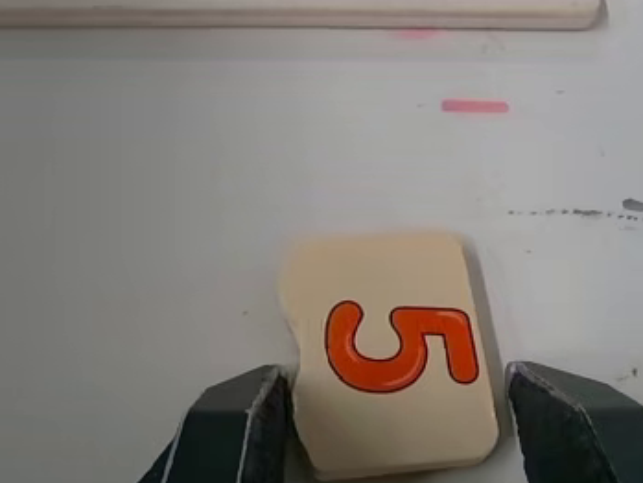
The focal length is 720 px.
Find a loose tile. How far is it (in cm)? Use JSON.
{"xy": [393, 354], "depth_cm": 10.3}
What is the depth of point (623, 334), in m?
0.107
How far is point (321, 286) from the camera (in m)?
0.107
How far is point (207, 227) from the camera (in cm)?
11.4
